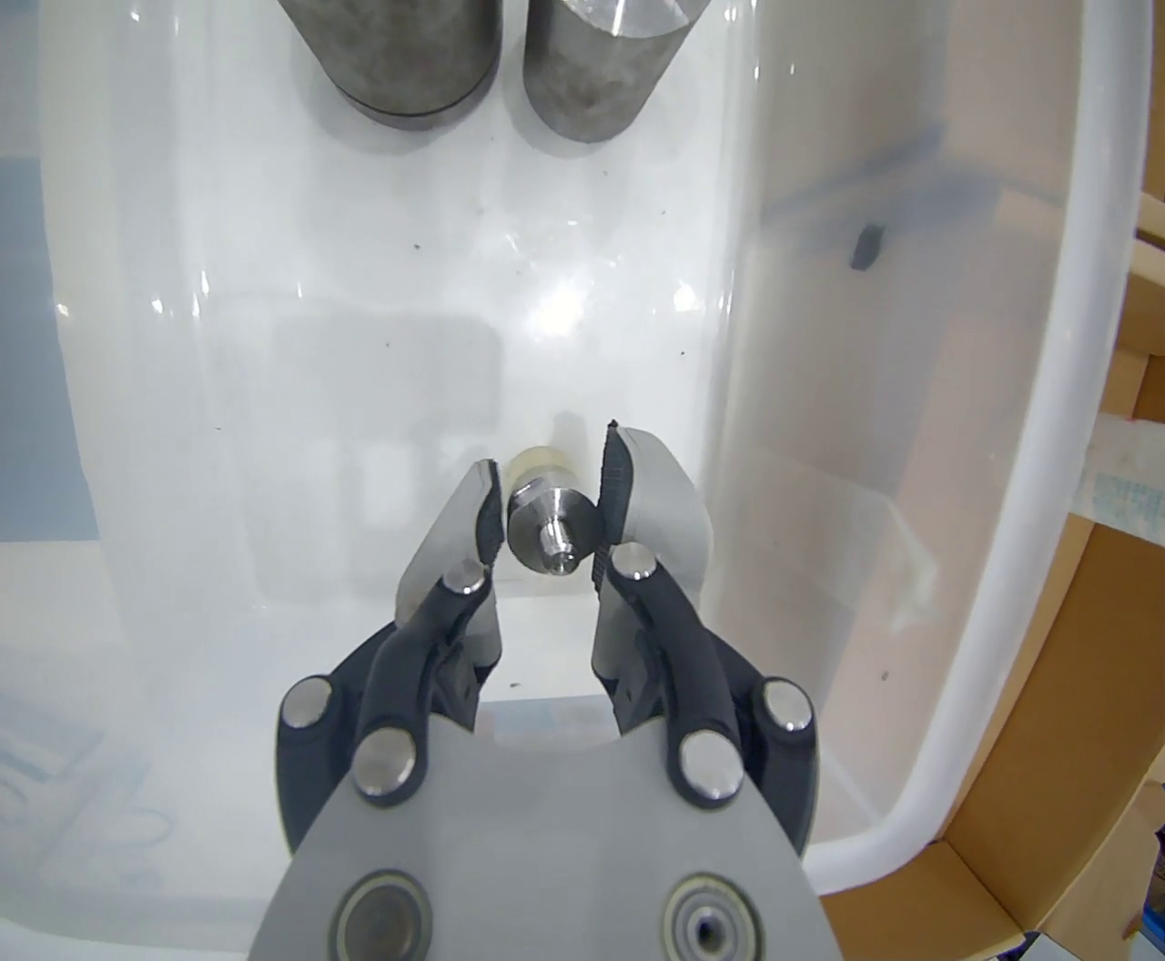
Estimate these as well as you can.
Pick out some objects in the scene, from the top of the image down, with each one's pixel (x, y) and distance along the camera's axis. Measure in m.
- gray metal cylinder: [414, 65], 0.094 m
- gray metal cylinder: [591, 67], 0.093 m
- white plastic bin: [859, 268], 0.097 m
- gray metal cylinder: [552, 527], 0.108 m

